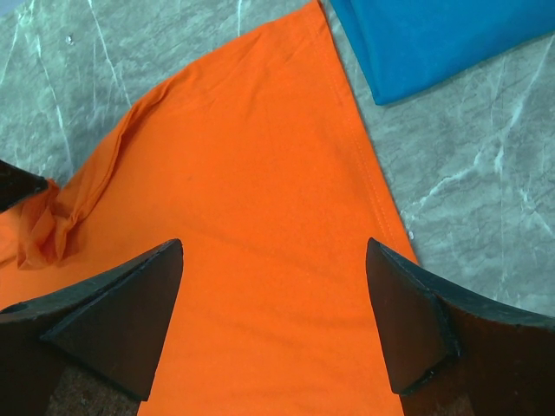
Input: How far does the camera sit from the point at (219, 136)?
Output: 35.8 centimeters
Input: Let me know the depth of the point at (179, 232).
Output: 36.8 centimeters
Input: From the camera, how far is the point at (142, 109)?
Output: 38.6 centimeters
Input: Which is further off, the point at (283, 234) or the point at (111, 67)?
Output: the point at (111, 67)
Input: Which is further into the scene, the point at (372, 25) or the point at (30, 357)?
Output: the point at (372, 25)
